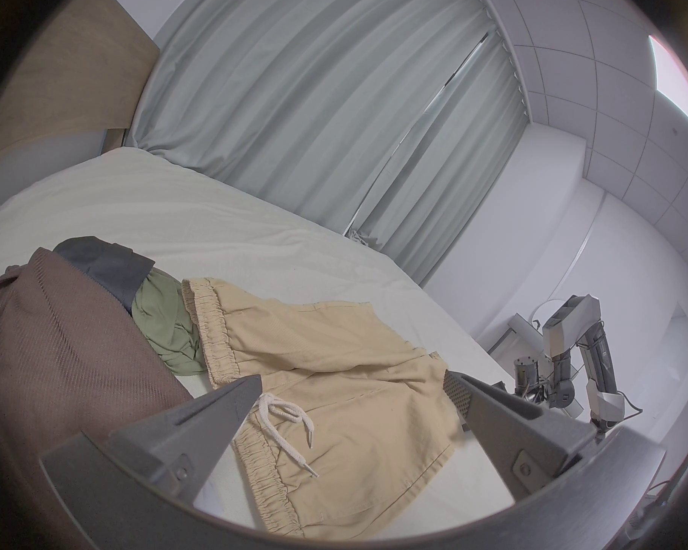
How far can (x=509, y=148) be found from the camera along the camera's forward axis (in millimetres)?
1551

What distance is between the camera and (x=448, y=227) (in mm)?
1894

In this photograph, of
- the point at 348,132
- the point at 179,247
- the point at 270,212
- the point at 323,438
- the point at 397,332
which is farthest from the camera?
the point at 348,132

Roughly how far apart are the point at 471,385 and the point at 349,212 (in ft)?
4.471

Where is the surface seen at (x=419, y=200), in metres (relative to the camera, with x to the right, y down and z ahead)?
(0.650, -0.648, 1.580)

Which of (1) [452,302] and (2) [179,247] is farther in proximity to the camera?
(1) [452,302]

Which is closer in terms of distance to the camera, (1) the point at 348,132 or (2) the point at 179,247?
(2) the point at 179,247

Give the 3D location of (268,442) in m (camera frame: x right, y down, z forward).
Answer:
(-0.076, 0.165, 0.148)

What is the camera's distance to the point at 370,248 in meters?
1.601

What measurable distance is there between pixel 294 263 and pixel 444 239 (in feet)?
6.217

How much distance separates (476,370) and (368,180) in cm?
123.6

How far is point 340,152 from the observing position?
1.052m

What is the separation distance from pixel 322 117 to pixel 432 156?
875 mm

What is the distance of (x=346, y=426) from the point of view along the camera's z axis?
0.220 m

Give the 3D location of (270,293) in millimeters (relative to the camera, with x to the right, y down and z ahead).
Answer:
(-146, 37, 374)

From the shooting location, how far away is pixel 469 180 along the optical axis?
1.592 metres

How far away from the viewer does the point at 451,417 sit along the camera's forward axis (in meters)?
0.325

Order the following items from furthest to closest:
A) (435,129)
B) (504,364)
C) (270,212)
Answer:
(504,364), (435,129), (270,212)

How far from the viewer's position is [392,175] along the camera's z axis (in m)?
1.277

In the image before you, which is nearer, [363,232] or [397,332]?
[397,332]

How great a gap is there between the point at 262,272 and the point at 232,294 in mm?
206

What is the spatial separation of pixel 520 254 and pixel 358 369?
2322mm

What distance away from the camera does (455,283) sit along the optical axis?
6.712 feet
